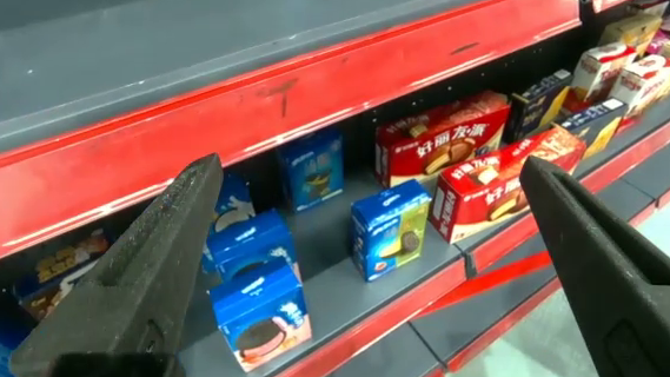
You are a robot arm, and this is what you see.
> Estimate depth: the spot at (664, 150). Roughly is fine. Use a full sentence.
The estimated depth of the spot at (664, 150) from the camera is 118 centimetres.
> Tell me how far into the scene the spot at (478, 250) sits, measured from the camera. Roughly is fine. Use a full sentence.
Measured from the camera, the spot at (478, 250) is 60 centimetres away.
> Please identify which of the spot at (340, 158) and the spot at (289, 96) is nearest the camera. Use a full sentence.
Of the spot at (340, 158) and the spot at (289, 96), the lower depth value goes to the spot at (289, 96).
> Which is at a greater distance from the camera, the spot at (298, 66) or the spot at (104, 310)? Use a full sentence.
Of the spot at (298, 66) and the spot at (104, 310), the one with the larger depth is the spot at (298, 66).
> How far back from the lens is the spot at (131, 147)? Roughly is fine. Use a full sentence.
From where the picture was taken, the spot at (131, 147) is about 19 centimetres away.
